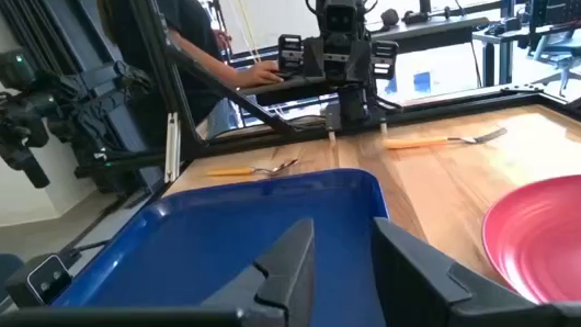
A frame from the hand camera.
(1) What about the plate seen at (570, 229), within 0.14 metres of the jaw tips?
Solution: No
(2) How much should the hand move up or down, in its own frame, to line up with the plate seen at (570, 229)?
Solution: Down: 0.119 metres
